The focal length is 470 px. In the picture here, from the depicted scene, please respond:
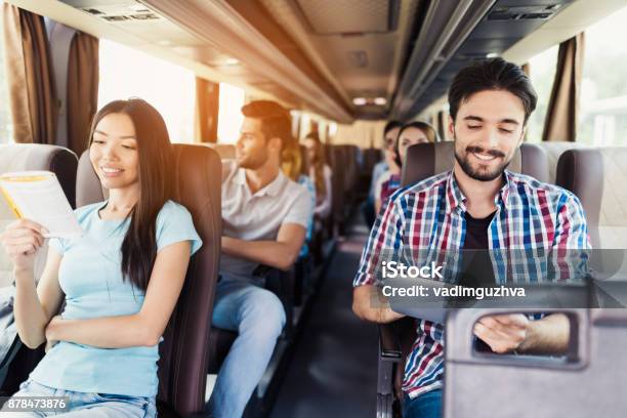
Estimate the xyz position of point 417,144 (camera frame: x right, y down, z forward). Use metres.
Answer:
(0.44, -0.27, 1.98)

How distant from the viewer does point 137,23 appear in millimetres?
2969

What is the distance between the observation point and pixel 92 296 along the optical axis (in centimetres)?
142

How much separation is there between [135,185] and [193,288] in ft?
1.34

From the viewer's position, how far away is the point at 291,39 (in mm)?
6938

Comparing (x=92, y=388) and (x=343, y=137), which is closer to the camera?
(x=92, y=388)

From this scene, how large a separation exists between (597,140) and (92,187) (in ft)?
10.4

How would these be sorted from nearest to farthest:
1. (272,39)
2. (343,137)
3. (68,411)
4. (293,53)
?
(68,411)
(272,39)
(293,53)
(343,137)

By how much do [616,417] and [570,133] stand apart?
11.6ft

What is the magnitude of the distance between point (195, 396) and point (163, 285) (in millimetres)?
465

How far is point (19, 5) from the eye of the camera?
2.60 metres

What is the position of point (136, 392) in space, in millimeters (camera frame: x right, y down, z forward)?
(-524, 545, 1382)

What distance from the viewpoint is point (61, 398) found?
4.37 feet

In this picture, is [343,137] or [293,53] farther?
[343,137]

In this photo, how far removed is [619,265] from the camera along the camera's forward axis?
3.46 ft

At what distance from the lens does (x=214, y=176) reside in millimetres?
1668

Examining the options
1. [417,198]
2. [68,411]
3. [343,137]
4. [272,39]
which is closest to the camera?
[68,411]

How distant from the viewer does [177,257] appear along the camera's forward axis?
144 cm

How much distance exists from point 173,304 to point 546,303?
1049 mm

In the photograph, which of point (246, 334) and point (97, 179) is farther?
point (246, 334)

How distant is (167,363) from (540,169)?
1.61 m

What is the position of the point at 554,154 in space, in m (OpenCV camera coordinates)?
(1.23, -0.28, 2.37)

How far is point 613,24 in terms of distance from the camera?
312 centimetres
